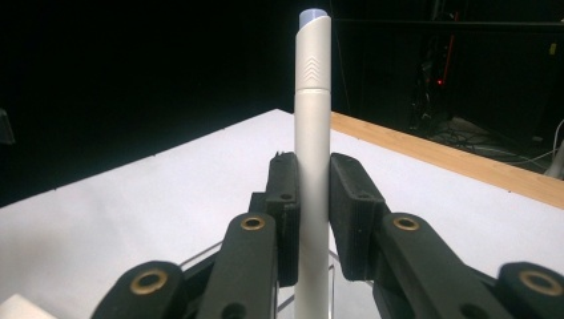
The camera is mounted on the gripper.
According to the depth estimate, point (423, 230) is 65 millimetres from the camera.
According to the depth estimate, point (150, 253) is 273 millimetres from the camera.
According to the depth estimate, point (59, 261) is 270 millimetres from the camera.
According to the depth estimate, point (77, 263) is 266 millimetres from the camera.
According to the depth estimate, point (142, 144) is 669 millimetres from the camera.
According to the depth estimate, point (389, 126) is 1598 millimetres from the camera.
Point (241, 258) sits 55 millimetres from the camera.
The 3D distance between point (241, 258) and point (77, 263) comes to 290 millimetres.
